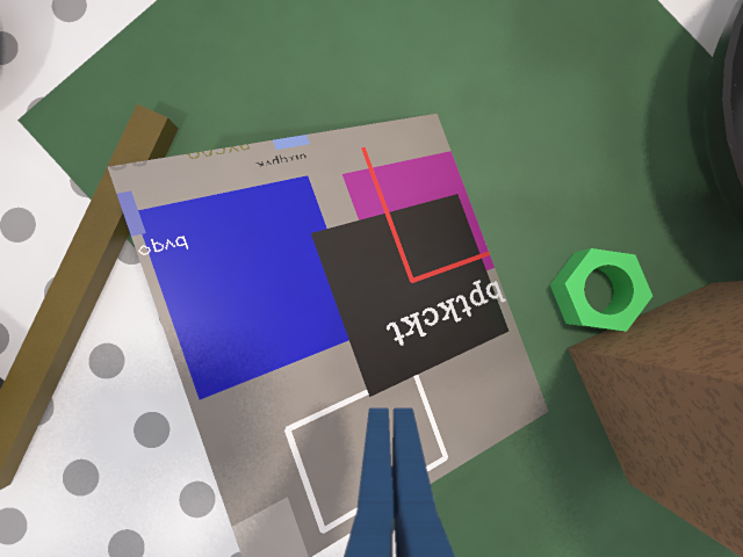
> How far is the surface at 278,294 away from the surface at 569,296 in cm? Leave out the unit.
11.9
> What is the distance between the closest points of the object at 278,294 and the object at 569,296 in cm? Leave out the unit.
2.0
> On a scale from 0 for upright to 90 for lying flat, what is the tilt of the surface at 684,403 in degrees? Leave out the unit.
0
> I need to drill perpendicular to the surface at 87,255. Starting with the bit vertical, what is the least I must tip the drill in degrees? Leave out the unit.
0
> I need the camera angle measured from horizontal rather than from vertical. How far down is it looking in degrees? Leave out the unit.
87
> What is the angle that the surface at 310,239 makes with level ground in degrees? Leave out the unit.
27
